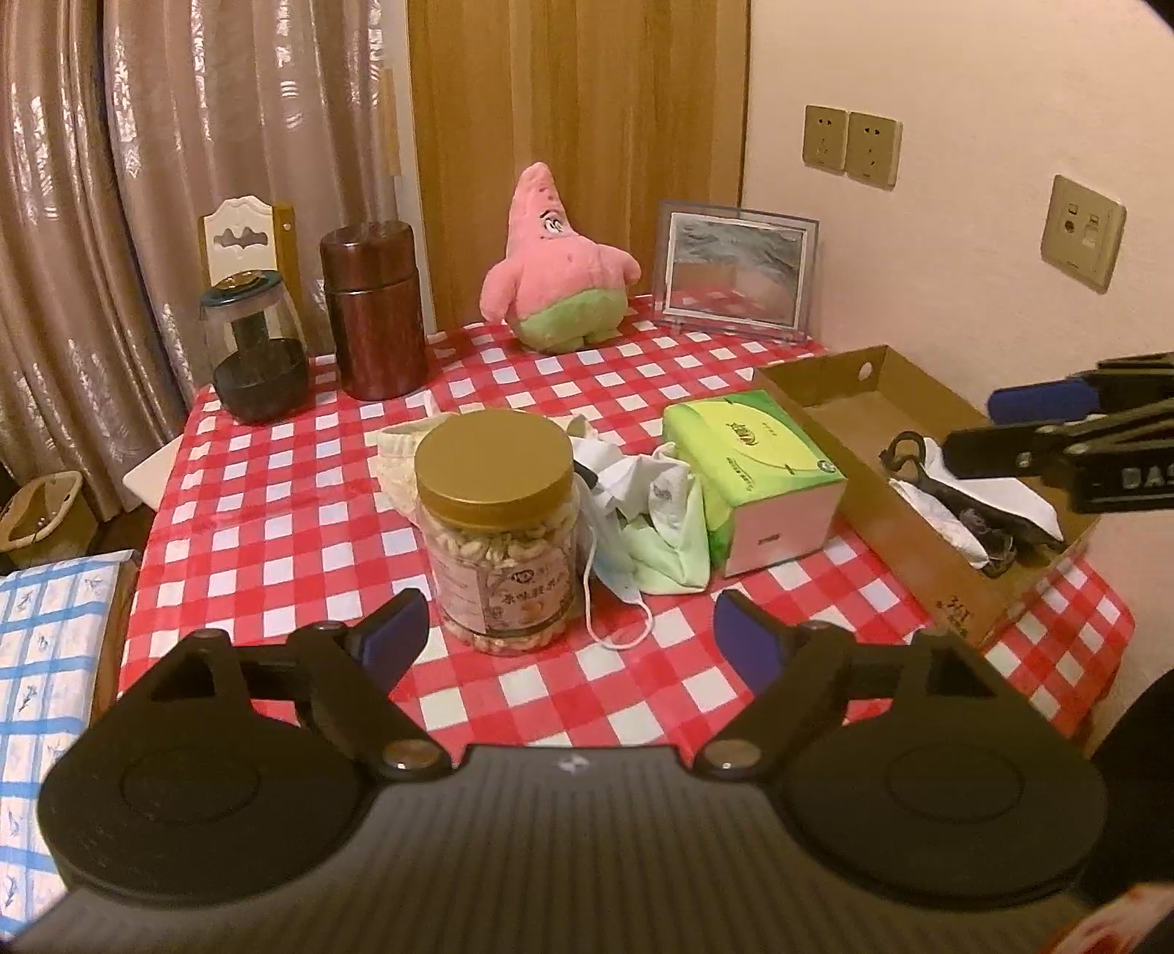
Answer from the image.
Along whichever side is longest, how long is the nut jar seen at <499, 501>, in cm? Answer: 16.3cm.
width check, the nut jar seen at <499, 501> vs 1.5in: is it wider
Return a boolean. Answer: True
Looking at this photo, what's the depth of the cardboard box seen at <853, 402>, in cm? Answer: 59.4cm.
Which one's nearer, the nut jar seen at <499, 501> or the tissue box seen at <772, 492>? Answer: The nut jar.
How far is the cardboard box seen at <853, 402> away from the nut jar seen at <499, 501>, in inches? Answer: 19.4in.
